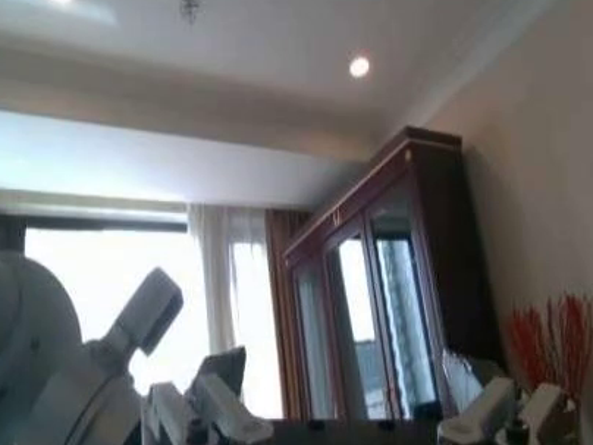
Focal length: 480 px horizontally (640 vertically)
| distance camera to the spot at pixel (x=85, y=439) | 0.3 meters |
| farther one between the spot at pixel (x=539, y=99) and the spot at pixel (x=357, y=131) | The spot at pixel (x=357, y=131) |
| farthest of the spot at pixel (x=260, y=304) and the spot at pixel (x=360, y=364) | The spot at pixel (x=260, y=304) |
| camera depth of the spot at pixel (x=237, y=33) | 2.5 meters |
